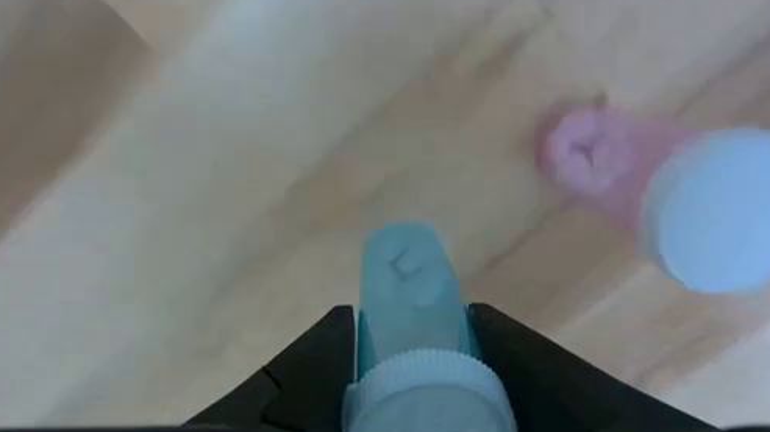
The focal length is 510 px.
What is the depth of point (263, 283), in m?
0.15
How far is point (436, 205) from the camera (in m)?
0.15
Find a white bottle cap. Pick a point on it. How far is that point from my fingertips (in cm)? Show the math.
Where the fingertips would meet: at (411, 329), depth ≈ 11.0 cm
White bottle cap: at (427, 417), depth ≈ 7.3 cm
Ahead = object depth - fingertip depth = 7.3 - 11.0 = -3.7 cm
Right of the fingertips ≈ -0.1 cm
Down from the fingertips ≈ 0.6 cm
Distance = √(ahead² + right² + down²) = √((-3.7)² + (-0.1)² + 0.6²) = 3.7 cm
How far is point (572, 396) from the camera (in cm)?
6.5
